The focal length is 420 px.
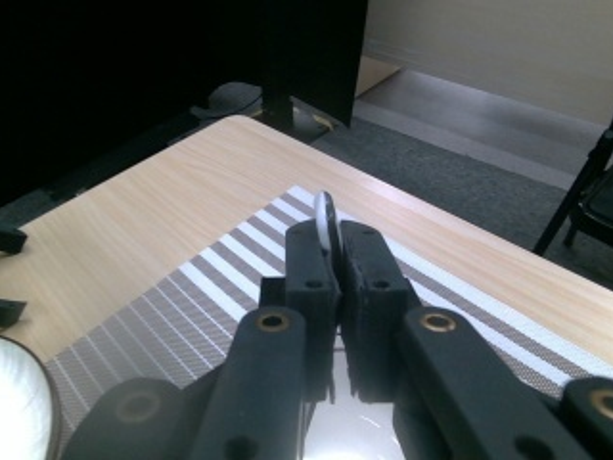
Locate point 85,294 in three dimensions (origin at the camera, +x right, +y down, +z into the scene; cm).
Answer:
(-18.7, 5.4, 34.5)

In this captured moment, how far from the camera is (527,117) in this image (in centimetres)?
173.1

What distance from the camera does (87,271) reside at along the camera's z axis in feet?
1.190

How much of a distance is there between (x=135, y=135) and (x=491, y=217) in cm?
123.7

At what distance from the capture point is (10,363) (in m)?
0.268

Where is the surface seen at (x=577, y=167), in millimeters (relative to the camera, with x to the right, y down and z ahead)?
(954, -220, 1489)

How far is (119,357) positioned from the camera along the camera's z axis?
0.993ft

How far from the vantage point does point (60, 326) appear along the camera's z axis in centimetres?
32.3

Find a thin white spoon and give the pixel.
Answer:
(324, 223)

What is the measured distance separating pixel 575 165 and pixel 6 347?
170.9 centimetres

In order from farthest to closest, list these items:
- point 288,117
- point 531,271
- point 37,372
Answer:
point 288,117 → point 531,271 → point 37,372

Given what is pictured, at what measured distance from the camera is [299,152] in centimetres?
48.1

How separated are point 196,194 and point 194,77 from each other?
1.234m

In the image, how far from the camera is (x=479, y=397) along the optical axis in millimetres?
55

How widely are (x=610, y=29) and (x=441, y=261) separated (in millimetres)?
1146

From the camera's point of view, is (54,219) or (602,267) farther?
(602,267)

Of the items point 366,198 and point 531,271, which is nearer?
point 531,271

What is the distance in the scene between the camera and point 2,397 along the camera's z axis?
0.265 m
